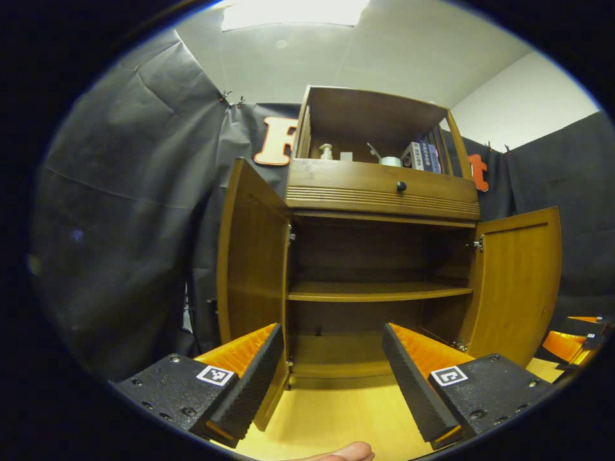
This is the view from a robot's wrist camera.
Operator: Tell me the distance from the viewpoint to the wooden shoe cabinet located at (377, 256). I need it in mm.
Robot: 768 mm.
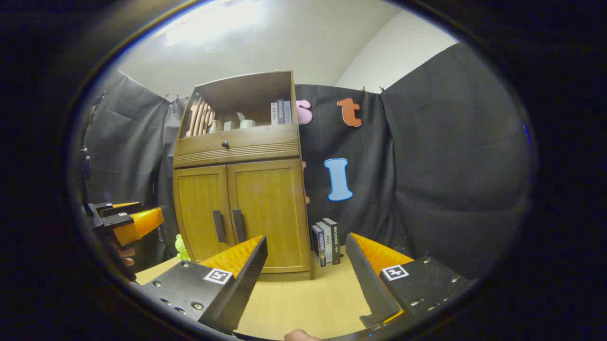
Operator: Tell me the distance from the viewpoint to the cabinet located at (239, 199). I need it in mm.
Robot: 523 mm.
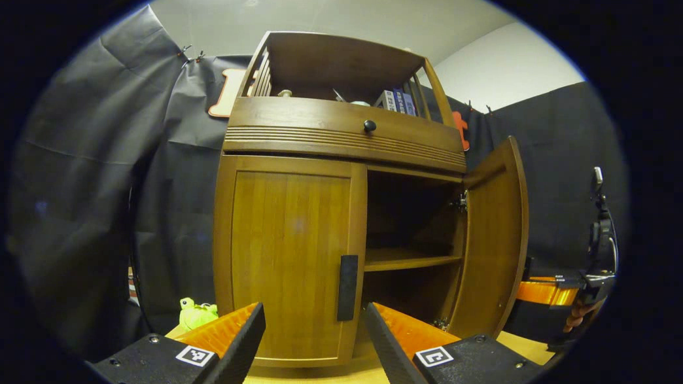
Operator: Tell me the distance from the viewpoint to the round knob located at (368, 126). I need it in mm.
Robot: 395 mm.
